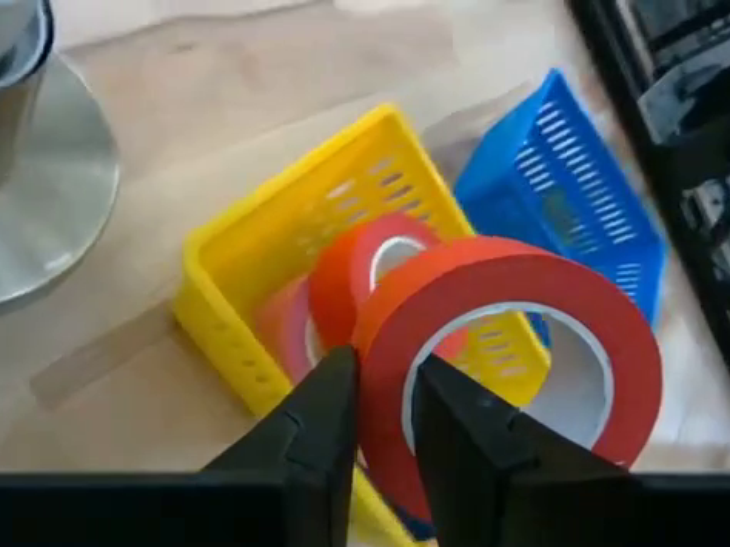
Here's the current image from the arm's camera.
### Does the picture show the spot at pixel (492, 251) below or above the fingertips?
In the picture, the spot at pixel (492, 251) is above the fingertips.

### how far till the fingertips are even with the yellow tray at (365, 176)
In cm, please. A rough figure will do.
12 cm ahead.

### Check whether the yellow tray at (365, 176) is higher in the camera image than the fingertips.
Yes.

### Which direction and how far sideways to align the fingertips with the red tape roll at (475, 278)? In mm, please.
Estimate: 16 mm right.

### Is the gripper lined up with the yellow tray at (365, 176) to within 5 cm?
Yes

